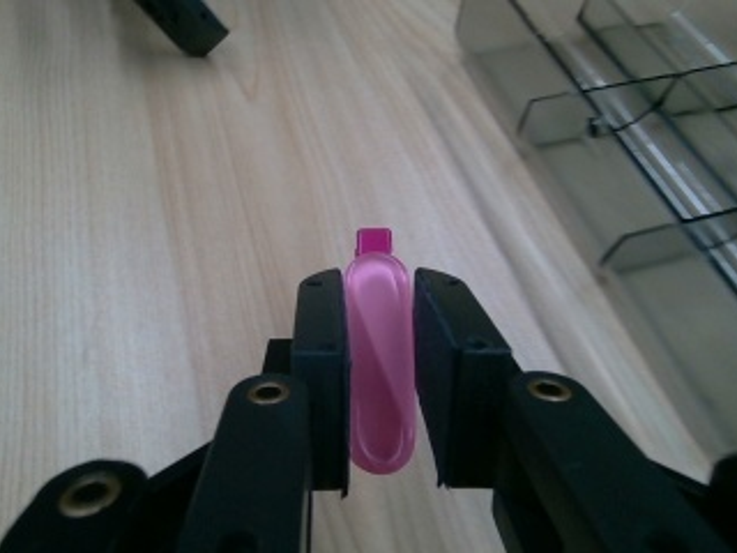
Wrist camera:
> In this picture, how far from the camera is the small pink bottle seen at x=378, y=355? Roughly is fine.
93 millimetres
> Kindly provide the distance between the small pink bottle seen at x=378, y=355 and the point at x=51, y=160. Roughly is fine.
160 millimetres
> Quick one: depth of the point at x=51, y=160? Roughly is fine.
180 millimetres
> What depth does the camera see the point at x=484, y=441 at? Roughly is fine.
77 millimetres
> Give the depth of the point at x=146, y=40 relative to the camera. Roughly is fine.
219 millimetres
> What's the distance to the point at x=118, y=137 from the camera position? Roughly is fine.
189 millimetres
> I'd like the distance from the camera to the point at x=602, y=95. Roughly is fine.
199 millimetres
